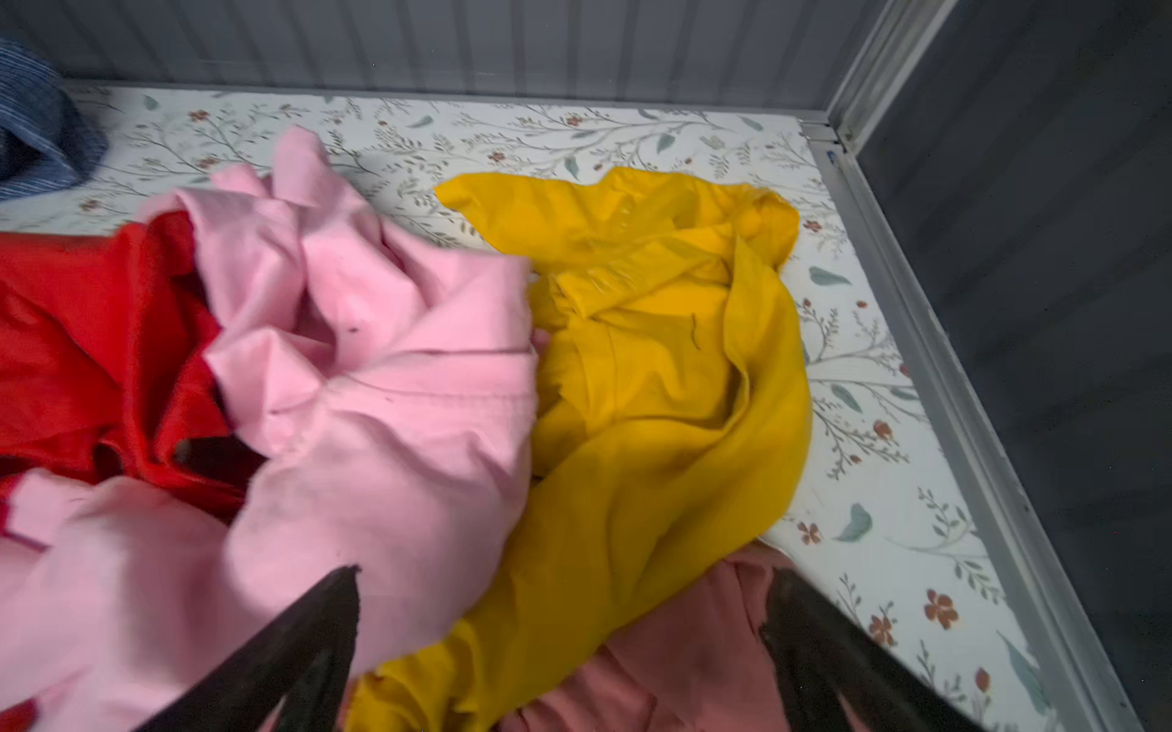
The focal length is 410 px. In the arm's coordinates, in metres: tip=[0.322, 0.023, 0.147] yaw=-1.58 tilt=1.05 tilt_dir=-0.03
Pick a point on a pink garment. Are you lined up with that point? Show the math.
Pink garment: at (681, 672)
Spot straight below the gripper: (554, 609)
Error right in the image ≈ 0.048 m
Error up in the image ≈ -0.019 m
Image right, in the arm's axes = (cos(yaw), sin(yaw)) = (cos(-1.58), sin(-1.58)) = (-0.009, -1.000)
Image up, in the arm's axes = (-sin(yaw), cos(yaw)) = (1.000, -0.009)
Move = error right × image right + error up × image up = 0.048 × (-0.009, -1.000) + (-0.019) × (1.000, -0.009) = (-0.019, -0.048) m
Target = tip + move = (0.322, 0.023) + (-0.019, -0.048) = (0.303, -0.025) m
Distance to move = √((-0.019)² + (-0.048)²) = 0.052 m
Lined up (within 0.02 m)? 0.052 ≥ 0.02, so no
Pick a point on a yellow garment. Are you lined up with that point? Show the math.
Yellow garment: at (673, 420)
Spot straight below the gripper: (554, 609)
Error right in the image ≈ 0.049 m
Error up in the image ≈ 0.064 m
Image right, in the arm's axes = (cos(yaw), sin(yaw)) = (cos(-1.58), sin(-1.58)) = (-0.009, -1.000)
Image up, in the arm's axes = (-sin(yaw), cos(yaw)) = (1.000, -0.009)
Move = error right × image right + error up × image up = 0.049 × (-0.009, -1.000) + 0.064 × (1.000, -0.009) = (0.064, -0.050) m
Target = tip + move = (0.322, 0.023) + (0.064, -0.050) = (0.386, -0.027) m
Distance to move = √(0.064² + (-0.050)²) = 0.081 m
Lined up (within 0.02 m)? 0.081 ≥ 0.02, so no
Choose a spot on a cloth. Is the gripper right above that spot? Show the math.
Cloth: at (107, 324)
Spot straight below the gripper: (554, 609)
Error right in the image ≈ -0.234 m
Error up in the image ≈ 0.123 m
Image right, in the arm's axes = (cos(yaw), sin(yaw)) = (cos(-1.58), sin(-1.58)) = (-0.009, -1.000)
Image up, in the arm's axes = (-sin(yaw), cos(yaw)) = (1.000, -0.009)
Move = error right × image right + error up × image up = -0.234 × (-0.009, -1.000) + 0.123 × (1.000, -0.009) = (0.125, 0.233) m
Target = tip + move = (0.322, 0.023) + (0.125, 0.233) = (0.447, 0.256) m
Distance to move = √(0.125² + 0.233²) = 0.264 m
Lined up (within 0.02 m)? 0.264 ≥ 0.02, so no
